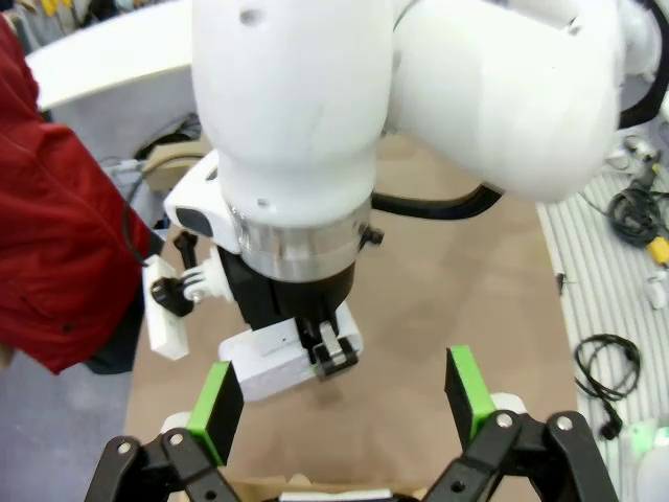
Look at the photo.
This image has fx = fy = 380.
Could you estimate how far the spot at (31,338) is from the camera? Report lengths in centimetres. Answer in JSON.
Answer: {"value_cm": 50.7}
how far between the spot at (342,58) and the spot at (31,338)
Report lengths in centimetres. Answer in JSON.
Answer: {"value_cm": 69.9}
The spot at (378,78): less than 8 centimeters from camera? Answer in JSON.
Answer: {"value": false}
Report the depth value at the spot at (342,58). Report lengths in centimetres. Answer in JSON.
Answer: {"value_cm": 12.2}
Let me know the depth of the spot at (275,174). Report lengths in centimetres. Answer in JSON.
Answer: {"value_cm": 15.6}
